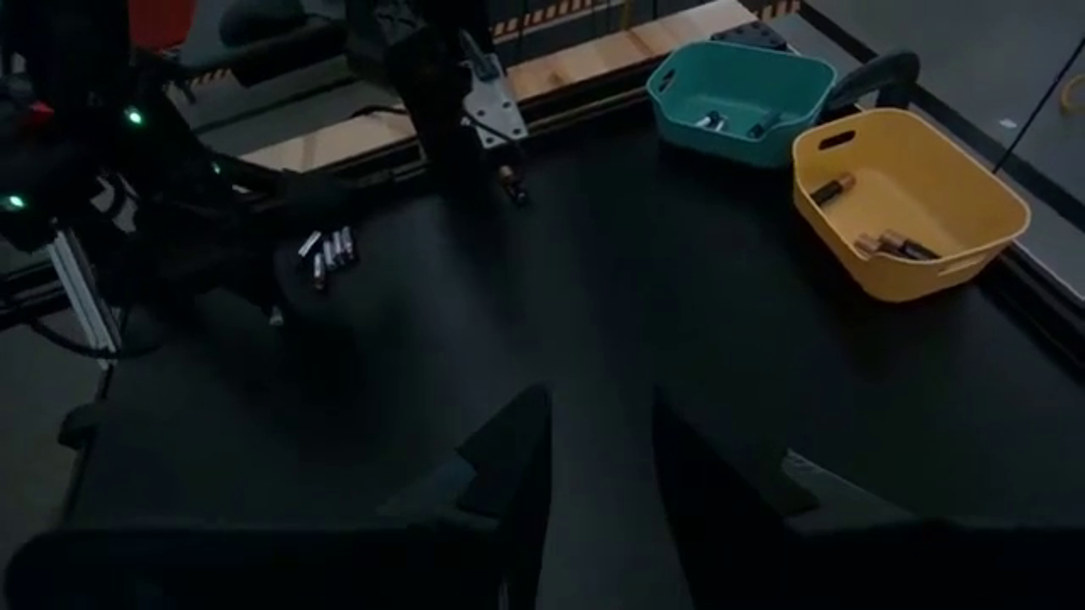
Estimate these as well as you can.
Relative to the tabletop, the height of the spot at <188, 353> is 0.0 cm.
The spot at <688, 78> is 2.9 cm above the tabletop.
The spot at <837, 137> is 4.7 cm above the tabletop.
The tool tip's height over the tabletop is 26.6 cm.
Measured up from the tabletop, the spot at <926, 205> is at 1.8 cm.
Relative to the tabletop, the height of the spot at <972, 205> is 4.0 cm.
